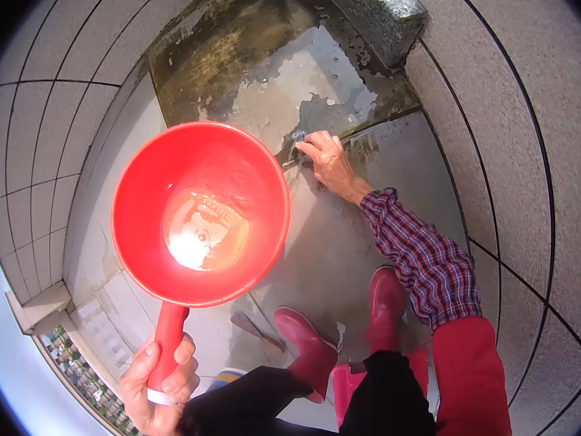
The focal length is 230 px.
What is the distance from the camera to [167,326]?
171 millimetres

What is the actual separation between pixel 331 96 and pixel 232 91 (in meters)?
0.23

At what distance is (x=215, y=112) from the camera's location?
1.571 ft

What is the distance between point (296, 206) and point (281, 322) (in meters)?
0.30

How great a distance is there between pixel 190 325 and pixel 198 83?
74.3 cm

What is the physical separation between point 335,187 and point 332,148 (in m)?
0.07

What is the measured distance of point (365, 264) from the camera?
19.15 inches

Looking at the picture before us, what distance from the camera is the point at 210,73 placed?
452mm

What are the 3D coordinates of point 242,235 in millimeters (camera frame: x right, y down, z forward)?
(-71, 25, 328)

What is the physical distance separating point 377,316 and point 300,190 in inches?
13.03

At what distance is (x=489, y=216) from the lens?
28.1 centimetres

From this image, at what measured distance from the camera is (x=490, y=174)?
240 millimetres

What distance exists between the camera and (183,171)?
0.29 meters

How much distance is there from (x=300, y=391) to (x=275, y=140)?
0.54m

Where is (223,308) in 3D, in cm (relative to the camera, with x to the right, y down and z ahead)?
(-20.6, 27.3, 62.1)

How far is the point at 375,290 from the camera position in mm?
463

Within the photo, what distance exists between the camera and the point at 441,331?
0.18 m

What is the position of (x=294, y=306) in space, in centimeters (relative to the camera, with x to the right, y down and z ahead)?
(0.8, 23.1, 55.8)
